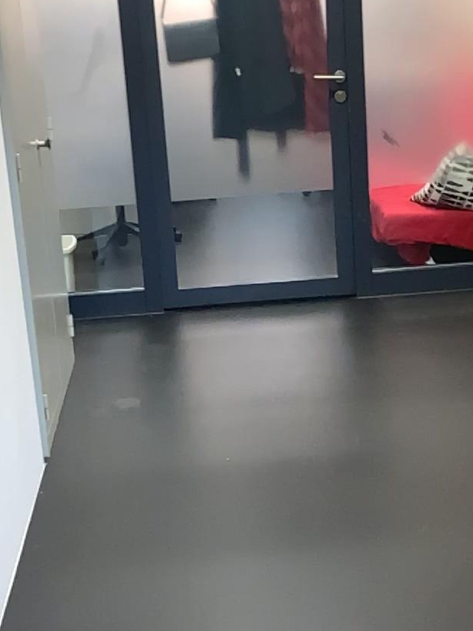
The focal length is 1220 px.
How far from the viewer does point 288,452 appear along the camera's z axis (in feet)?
12.9

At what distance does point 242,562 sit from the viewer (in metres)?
3.23

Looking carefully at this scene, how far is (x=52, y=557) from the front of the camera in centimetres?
334

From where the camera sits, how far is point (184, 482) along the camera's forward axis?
3758 millimetres

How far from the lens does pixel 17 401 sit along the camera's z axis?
146 inches
